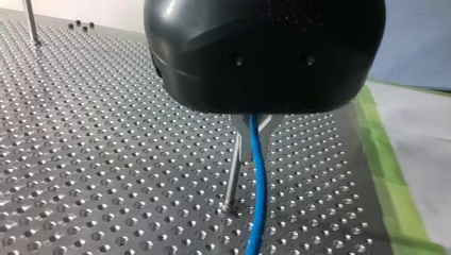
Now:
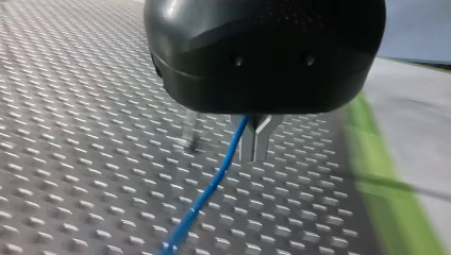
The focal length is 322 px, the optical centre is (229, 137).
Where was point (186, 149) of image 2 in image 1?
[226, 213]
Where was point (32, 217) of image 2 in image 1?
out of view
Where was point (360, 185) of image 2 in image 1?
[389, 248]
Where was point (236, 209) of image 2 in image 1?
out of view
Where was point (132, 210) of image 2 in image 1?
out of view
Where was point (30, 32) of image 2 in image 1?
[72, 84]
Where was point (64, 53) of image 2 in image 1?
[106, 107]
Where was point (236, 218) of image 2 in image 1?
out of view
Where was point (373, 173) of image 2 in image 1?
[402, 233]
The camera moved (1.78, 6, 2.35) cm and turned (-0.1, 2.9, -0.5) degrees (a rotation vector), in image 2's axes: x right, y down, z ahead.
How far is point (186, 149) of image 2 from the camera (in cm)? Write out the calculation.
In image 1: (226, 213)
Lens distortion: small
With the camera's turn undone = (226, 213) rotated by (0.1, -2.9, 0.5) degrees = (209, 212)
Shift in y = 212 − 149 = 63 px
Pixels from centre = 212 − 137 = 75 px
Depth = (focal length × move down − pixels from centre × move ahead) ÷ shift = (322 × 6 − 75 × 2.35) ÷ 63 = (1932 − 176.25) ÷ 63 = 1755.75 ÷ 63 = 27.9 cm
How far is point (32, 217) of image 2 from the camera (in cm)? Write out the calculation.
In image 1: out of view, so can't triangulate
Depth by eye ≈ 19.3 cm
